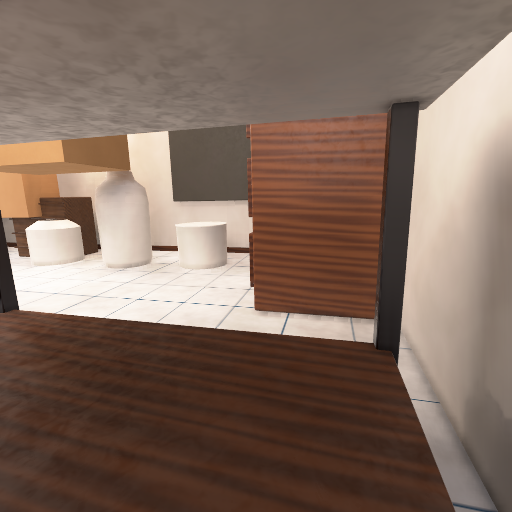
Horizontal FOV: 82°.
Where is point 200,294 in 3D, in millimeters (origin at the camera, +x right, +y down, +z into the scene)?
(-340, 236, 1787)

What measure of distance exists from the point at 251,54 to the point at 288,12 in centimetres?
9.0

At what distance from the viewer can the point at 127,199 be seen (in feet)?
7.913

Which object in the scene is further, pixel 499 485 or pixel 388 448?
pixel 499 485

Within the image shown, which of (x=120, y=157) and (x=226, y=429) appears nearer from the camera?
(x=226, y=429)

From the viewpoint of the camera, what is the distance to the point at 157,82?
0.443 m

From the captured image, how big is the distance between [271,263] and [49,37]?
1.187m

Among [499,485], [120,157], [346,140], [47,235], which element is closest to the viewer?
[499,485]

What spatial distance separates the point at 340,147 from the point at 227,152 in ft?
6.061

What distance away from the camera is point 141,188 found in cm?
252.5

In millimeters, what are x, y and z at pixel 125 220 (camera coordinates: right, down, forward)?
(-1086, -296, 2428)

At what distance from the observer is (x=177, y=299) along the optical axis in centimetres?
170.6

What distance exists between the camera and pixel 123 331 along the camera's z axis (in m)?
0.783

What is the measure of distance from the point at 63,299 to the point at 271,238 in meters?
1.321

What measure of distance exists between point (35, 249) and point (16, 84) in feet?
9.063

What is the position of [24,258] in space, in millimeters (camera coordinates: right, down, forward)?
(-2419, 26, 3047)

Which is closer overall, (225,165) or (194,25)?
(194,25)

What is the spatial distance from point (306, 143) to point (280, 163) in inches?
5.52

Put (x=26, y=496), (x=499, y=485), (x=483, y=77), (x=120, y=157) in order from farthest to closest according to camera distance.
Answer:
(x=120, y=157) > (x=483, y=77) > (x=499, y=485) > (x=26, y=496)

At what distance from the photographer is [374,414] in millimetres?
469

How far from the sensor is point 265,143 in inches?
52.21

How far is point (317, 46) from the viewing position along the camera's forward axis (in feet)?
1.136

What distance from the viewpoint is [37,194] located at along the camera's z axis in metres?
2.904
